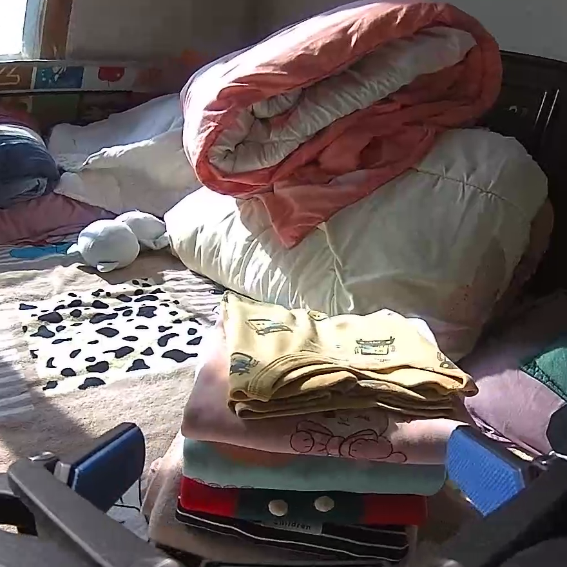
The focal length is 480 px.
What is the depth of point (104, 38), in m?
1.292
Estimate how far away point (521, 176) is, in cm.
66.5
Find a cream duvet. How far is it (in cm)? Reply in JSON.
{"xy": [398, 251], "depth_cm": 66.3}
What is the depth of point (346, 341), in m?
0.401
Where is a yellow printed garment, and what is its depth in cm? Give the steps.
Position in the image: (334, 361)
Edge pixels: (226, 354), (473, 382)
Size in the image = √((473 - 226)² + (382 - 354)²) = 249 px
Real size ≈ 17.8 cm
Depth = focal length · real size / size in the image = 480 · 17.8 / 249 = 34.3 cm
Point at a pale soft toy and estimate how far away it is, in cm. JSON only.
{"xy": [115, 241], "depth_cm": 86.9}
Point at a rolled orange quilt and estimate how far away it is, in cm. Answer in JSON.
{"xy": [334, 96], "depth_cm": 71.0}
